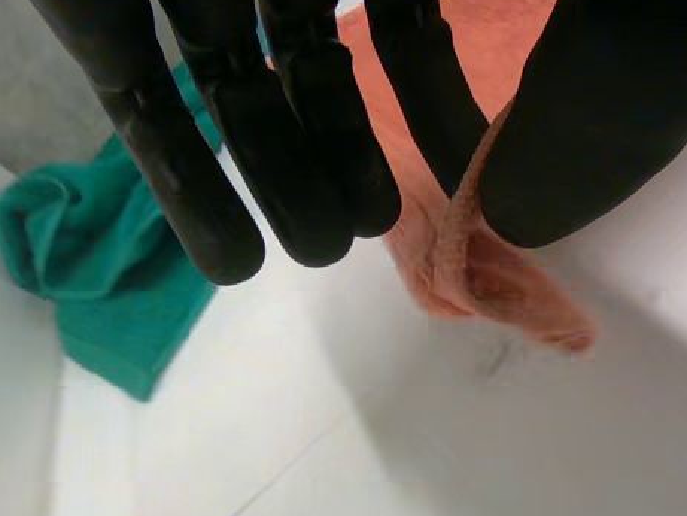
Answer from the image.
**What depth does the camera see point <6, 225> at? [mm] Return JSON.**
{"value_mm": 468}

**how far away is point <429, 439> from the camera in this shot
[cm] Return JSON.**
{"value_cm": 20.0}

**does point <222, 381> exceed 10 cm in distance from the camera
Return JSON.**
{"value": true}

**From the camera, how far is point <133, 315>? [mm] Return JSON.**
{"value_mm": 397}

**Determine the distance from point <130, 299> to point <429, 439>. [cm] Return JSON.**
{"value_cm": 27.8}

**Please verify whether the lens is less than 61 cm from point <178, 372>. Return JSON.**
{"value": true}

